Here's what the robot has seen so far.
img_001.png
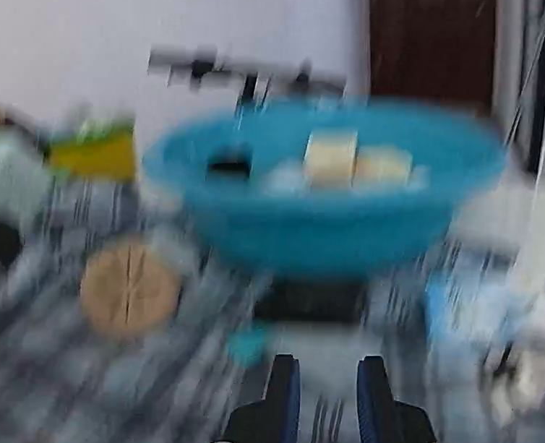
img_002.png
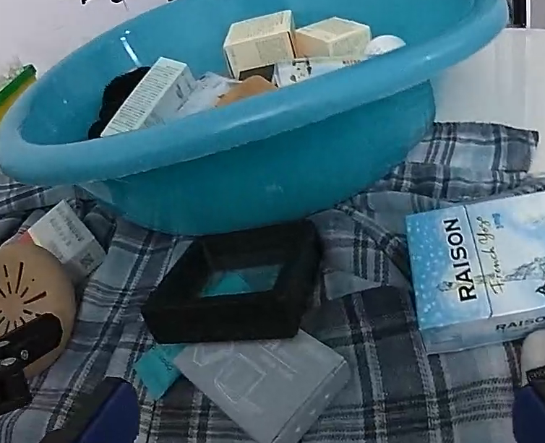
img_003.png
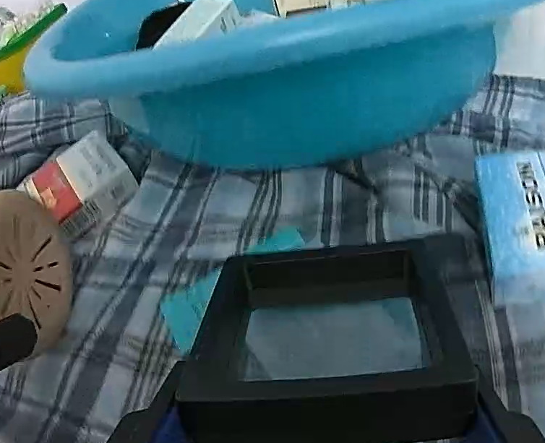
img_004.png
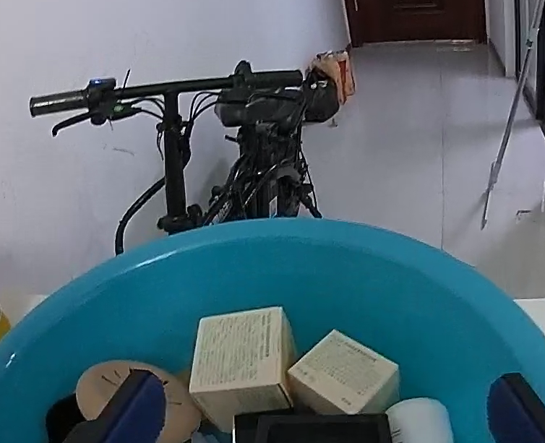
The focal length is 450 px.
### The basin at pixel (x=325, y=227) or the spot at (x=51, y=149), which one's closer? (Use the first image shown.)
basin at pixel (x=325, y=227)

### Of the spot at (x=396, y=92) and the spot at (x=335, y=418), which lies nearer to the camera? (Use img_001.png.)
spot at (x=335, y=418)

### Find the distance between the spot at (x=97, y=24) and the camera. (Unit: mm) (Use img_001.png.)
1002

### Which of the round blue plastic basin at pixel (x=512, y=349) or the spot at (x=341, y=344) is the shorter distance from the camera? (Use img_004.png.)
round blue plastic basin at pixel (x=512, y=349)

